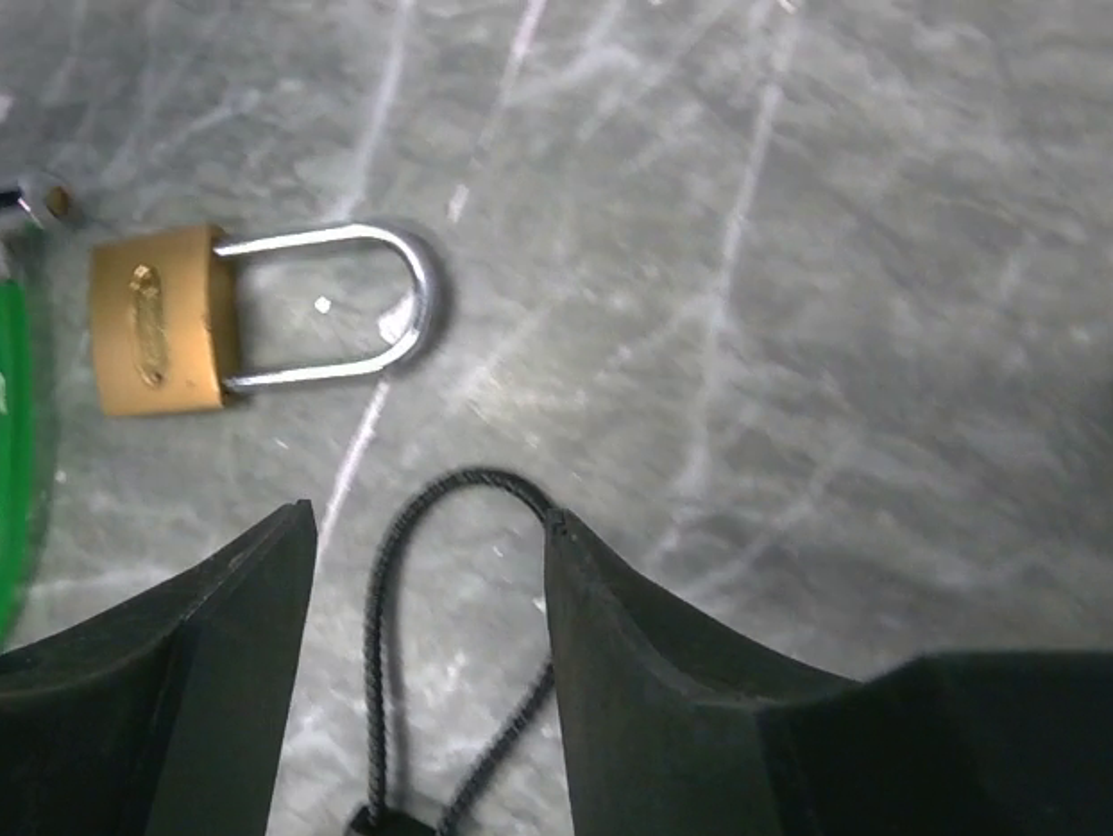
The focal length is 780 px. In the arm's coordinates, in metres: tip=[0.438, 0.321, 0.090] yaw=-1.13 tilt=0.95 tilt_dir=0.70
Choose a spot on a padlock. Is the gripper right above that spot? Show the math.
Padlock: at (163, 278)
Where the gripper would land: (521, 500)
Offset right in the image ≈ -0.109 m
Offset up in the image ≈ 0.067 m
Image right, in the arm's axes = (cos(yaw), sin(yaw)) = (cos(-1.13), sin(-1.13)) = (0.427, -0.904)
Image up, in the arm's axes = (-sin(yaw), cos(yaw)) = (0.904, 0.427)
Move = offset right · image right + offset up · image up = -0.109 · (0.427, -0.904) + 0.067 · (0.904, 0.427) = (0.014, 0.127) m
New position = tip + move = (0.438, 0.321) + (0.014, 0.127) = (0.452, 0.448) m
Distance to move = √(0.014² + 0.127²) = 0.128 m
Lined up (within 0.02 m)? 0.128 ≥ 0.02, so no
